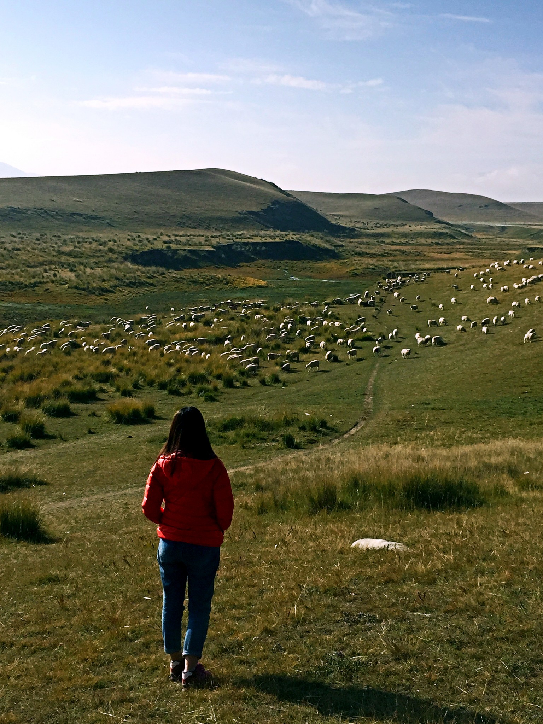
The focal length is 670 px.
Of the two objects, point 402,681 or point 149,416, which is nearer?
point 402,681

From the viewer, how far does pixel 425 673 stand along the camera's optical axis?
16.3ft

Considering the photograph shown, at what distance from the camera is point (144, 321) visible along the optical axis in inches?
1657

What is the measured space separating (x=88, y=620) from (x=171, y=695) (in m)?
1.96

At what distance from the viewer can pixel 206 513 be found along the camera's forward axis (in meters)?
5.05

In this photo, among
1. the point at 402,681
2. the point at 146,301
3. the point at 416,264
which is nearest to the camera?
the point at 402,681

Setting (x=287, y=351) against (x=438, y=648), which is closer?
(x=438, y=648)

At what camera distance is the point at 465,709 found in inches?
177

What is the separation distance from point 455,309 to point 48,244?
55487 millimetres

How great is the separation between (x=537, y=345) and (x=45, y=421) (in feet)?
60.8

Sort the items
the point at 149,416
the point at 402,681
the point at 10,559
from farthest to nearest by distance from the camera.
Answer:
the point at 149,416, the point at 10,559, the point at 402,681

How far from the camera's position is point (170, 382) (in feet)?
83.7

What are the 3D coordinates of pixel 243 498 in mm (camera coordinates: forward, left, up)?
(11500, 491, -2362)

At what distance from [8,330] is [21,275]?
19.5m

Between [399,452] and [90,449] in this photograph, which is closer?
[399,452]

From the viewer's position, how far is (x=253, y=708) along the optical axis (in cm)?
465

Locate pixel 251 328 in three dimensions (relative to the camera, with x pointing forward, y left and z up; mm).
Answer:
(37312, 1098, 1869)

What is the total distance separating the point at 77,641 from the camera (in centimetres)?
607

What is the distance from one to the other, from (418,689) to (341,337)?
1166 inches

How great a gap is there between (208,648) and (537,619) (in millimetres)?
2795

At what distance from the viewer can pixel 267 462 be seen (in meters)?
15.5

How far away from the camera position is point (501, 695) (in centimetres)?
463

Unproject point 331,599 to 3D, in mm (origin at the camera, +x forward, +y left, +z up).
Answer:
(6484, -583, -2305)
